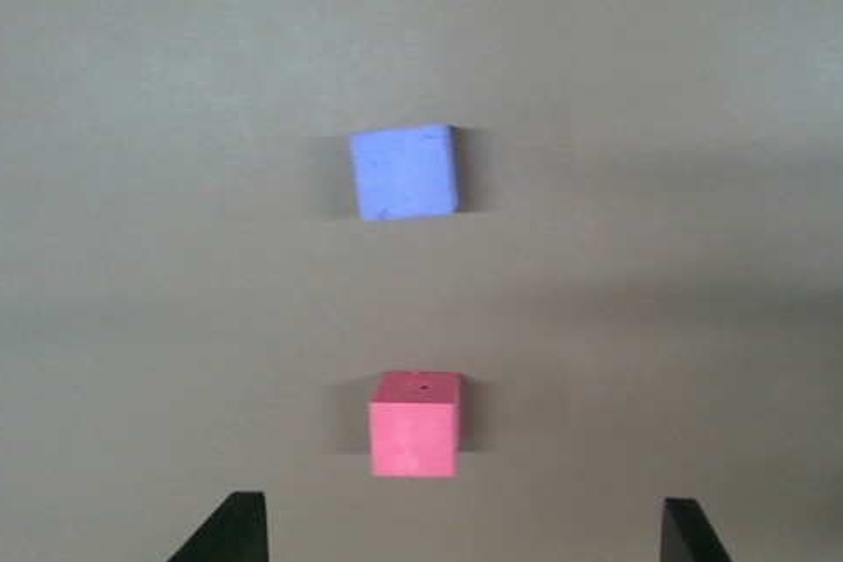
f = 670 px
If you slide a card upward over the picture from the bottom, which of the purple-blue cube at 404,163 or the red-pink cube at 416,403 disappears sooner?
The red-pink cube
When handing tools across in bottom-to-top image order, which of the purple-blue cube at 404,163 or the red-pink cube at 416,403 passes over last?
The purple-blue cube
